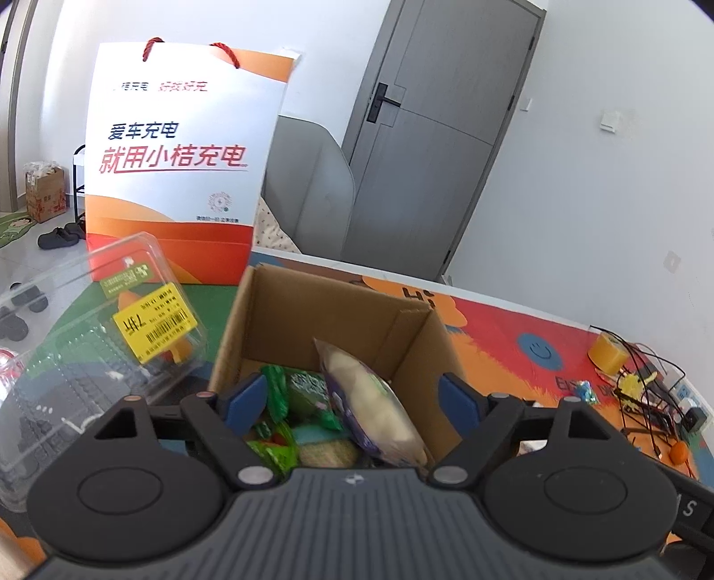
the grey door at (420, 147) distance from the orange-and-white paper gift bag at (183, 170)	168.9cm
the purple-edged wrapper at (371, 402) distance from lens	22.3cm
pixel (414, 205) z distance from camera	190.3cm
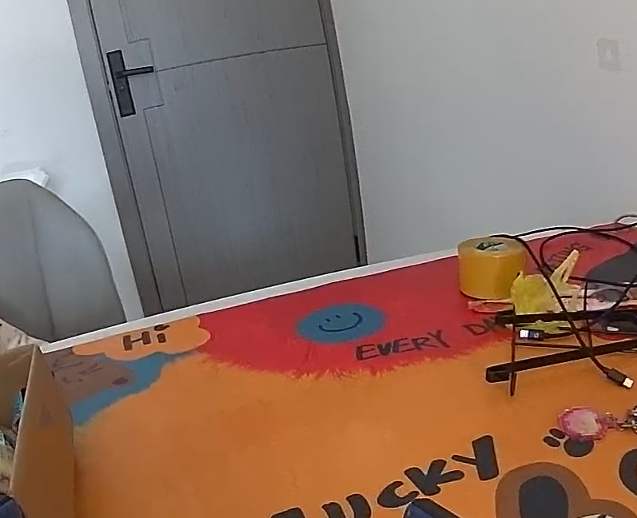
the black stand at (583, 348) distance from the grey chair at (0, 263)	98.2cm
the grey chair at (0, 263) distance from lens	101.3cm
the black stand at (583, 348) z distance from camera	50.2cm
